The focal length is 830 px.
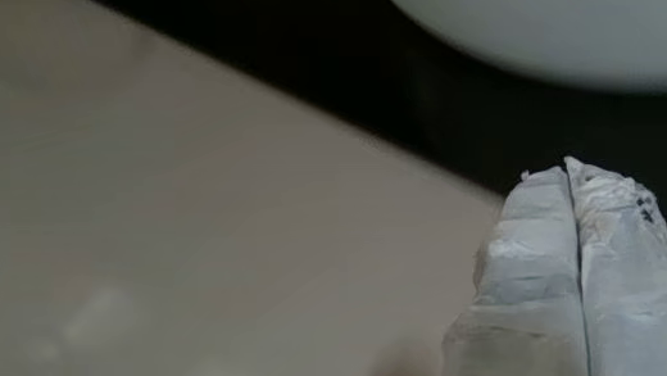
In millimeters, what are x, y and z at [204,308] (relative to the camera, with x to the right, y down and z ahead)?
(-50, 49, 346)

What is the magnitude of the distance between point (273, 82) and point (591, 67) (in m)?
0.153

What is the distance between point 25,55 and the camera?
47.1 cm

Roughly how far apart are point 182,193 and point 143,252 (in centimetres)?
3.2

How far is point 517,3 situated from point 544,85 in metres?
0.050

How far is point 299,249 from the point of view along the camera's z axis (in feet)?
1.149

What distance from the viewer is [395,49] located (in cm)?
40.4

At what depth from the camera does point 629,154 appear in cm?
32.9

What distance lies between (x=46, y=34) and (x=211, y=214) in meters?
0.171

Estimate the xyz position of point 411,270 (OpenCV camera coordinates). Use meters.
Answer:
(0.031, 0.032, 0.326)

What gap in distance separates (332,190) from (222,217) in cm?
4.9

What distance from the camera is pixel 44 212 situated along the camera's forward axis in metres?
0.398

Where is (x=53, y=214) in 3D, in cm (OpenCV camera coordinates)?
(-12.0, 1.3, 39.6)

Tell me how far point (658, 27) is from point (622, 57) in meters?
0.021

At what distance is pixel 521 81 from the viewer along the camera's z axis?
0.370 meters

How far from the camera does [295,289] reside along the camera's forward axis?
0.338m

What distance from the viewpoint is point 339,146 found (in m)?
0.377

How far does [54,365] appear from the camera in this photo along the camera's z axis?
1.133 feet
